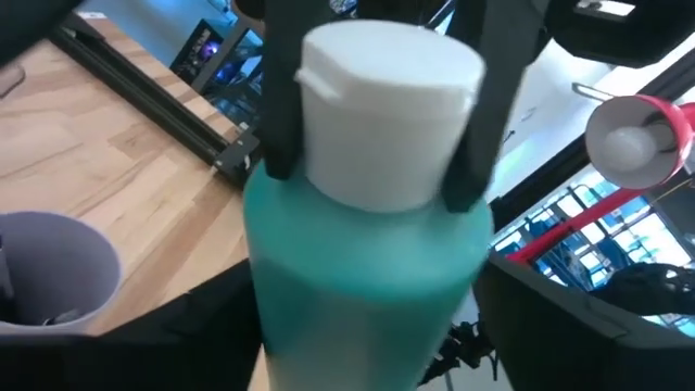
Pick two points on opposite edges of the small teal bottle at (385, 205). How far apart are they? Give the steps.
True size: about 4.7 cm
Edge pixels: (244, 205), (485, 205)
Apparent size = 485 - 244 = 241 px
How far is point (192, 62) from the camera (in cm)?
216.7
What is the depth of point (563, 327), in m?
0.07
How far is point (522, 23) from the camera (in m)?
0.07
